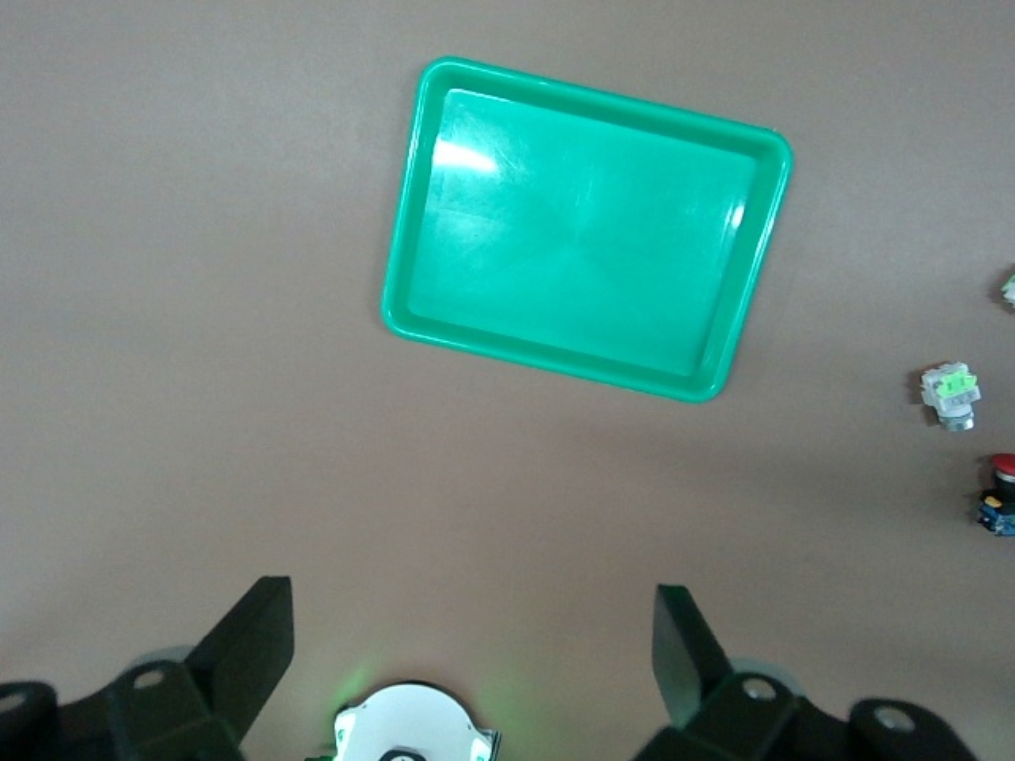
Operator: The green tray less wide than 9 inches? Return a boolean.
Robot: False
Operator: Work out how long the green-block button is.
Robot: 2.7 inches.
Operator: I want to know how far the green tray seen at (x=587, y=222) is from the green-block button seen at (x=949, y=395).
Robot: About 15.0 inches, straight-line.
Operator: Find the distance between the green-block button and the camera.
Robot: Somewhere near 22.7 inches.
